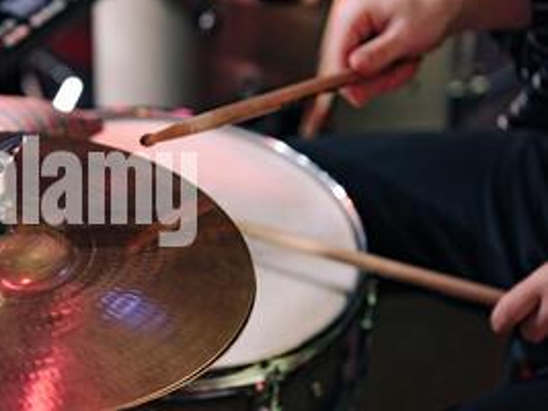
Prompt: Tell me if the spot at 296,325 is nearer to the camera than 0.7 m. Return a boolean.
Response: False

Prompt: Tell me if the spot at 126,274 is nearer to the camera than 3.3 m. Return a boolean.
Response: True

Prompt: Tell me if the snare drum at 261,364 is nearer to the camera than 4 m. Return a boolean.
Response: True

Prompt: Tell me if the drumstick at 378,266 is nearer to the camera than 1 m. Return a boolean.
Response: False

